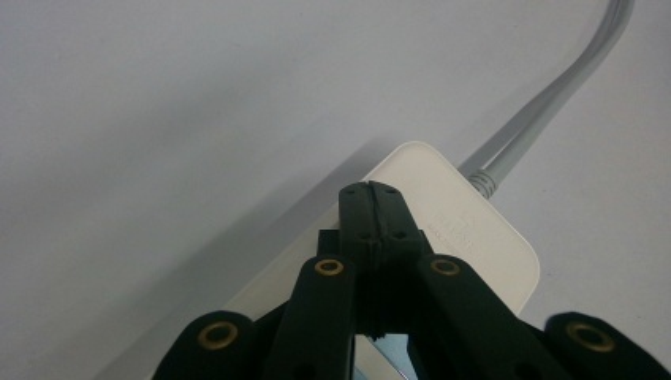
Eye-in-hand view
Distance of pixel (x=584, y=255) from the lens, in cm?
About 16.6 centimetres.
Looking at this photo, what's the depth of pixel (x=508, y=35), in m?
0.200 metres from the camera.
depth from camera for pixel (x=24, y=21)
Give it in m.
Roughly 0.138 metres from the viewpoint.
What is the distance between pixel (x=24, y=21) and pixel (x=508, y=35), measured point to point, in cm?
roughly 23.7 centimetres
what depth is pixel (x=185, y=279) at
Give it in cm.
It's roughly 12.4 centimetres from the lens.
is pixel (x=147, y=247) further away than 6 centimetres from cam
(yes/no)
yes
